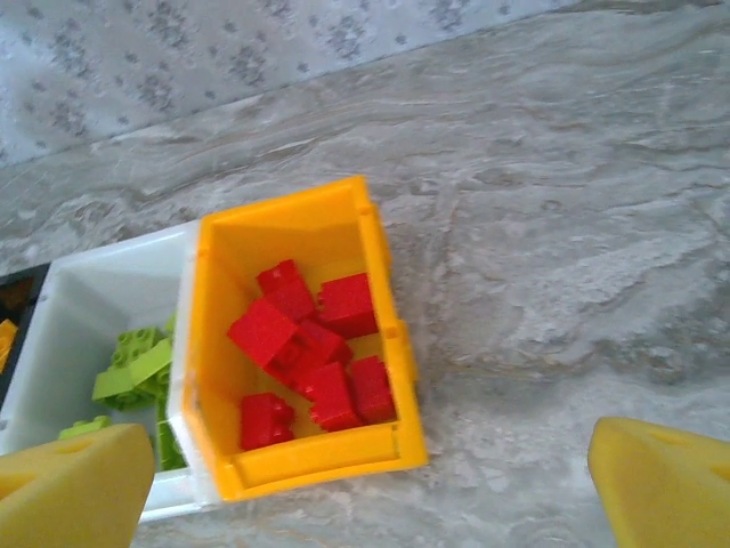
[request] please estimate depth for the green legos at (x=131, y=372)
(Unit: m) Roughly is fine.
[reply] 0.31 meters.
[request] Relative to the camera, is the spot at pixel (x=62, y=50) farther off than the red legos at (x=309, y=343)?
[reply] Yep.
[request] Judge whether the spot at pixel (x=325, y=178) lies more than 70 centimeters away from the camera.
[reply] Nope.
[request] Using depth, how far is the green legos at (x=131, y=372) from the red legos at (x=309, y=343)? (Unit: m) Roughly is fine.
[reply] 0.14 meters.
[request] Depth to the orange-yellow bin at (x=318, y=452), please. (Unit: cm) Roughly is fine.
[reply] 24 centimeters.
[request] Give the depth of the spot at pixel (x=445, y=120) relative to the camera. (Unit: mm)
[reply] 430 millimeters.
